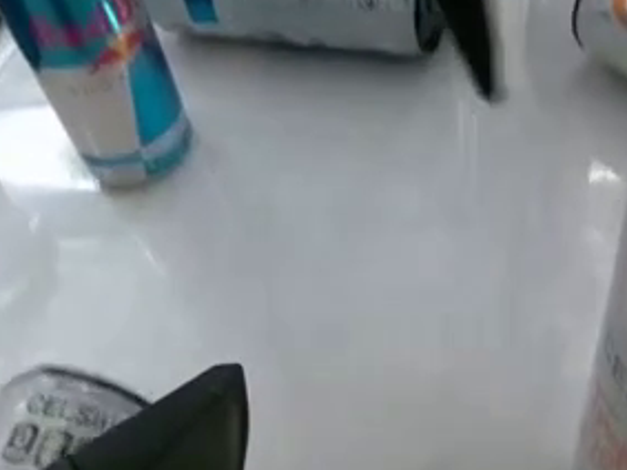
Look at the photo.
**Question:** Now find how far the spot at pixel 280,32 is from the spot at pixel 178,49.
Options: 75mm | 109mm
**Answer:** 75mm

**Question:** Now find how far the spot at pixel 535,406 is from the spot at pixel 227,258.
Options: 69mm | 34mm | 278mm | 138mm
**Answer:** 138mm

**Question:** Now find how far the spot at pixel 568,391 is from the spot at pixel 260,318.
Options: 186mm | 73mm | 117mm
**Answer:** 117mm

